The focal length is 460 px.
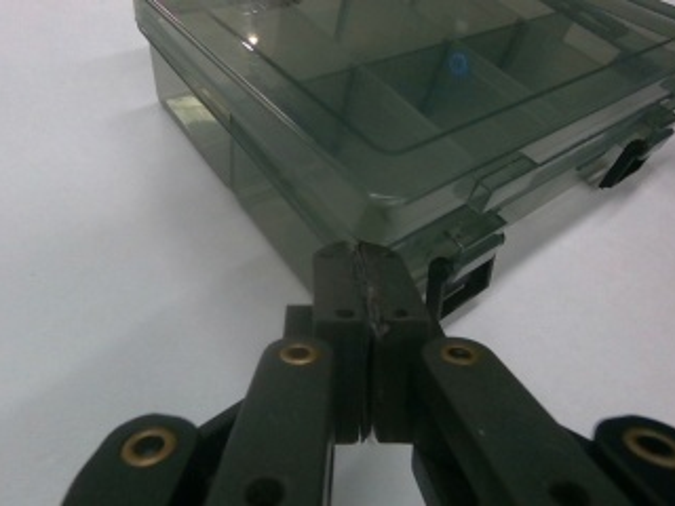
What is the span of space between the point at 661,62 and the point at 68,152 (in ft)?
0.735

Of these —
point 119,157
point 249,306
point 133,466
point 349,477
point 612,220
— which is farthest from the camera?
point 612,220

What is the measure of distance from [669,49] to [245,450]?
223mm

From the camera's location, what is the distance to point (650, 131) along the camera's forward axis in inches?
7.43

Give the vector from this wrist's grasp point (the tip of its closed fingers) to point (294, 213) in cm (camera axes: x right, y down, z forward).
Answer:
(-1.3, -1.7, 0.2)

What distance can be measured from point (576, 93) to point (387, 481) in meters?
0.135

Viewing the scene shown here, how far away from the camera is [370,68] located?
154 mm

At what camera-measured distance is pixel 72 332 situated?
12.2 cm

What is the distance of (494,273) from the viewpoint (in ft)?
0.548

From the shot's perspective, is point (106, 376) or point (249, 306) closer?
point (106, 376)

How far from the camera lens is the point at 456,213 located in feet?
0.393

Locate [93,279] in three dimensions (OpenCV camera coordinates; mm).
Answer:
(-73, 8, 133)

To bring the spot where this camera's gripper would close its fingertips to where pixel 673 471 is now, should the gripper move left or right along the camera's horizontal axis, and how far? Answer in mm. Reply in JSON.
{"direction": "right", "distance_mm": 36}

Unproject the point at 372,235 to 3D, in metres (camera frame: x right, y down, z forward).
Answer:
(0.007, -0.004, 0.093)

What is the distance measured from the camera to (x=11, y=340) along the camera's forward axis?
0.117 m

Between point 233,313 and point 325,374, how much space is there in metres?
0.076

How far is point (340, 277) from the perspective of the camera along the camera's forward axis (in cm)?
8.7

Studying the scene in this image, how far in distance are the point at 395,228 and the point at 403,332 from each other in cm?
2.5

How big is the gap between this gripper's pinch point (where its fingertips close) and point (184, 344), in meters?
0.051

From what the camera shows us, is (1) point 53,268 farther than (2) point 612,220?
No

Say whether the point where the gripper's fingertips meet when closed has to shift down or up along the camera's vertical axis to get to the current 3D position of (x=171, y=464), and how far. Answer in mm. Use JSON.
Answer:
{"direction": "down", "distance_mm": 17}

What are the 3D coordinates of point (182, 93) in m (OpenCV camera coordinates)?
(-0.056, -0.057, 0.160)

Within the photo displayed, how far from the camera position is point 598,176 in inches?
8.04

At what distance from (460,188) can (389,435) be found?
0.066 metres

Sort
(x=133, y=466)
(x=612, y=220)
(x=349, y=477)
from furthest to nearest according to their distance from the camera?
(x=612, y=220)
(x=349, y=477)
(x=133, y=466)

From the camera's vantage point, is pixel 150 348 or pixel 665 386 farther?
pixel 665 386

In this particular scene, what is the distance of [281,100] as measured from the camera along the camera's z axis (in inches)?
3.92
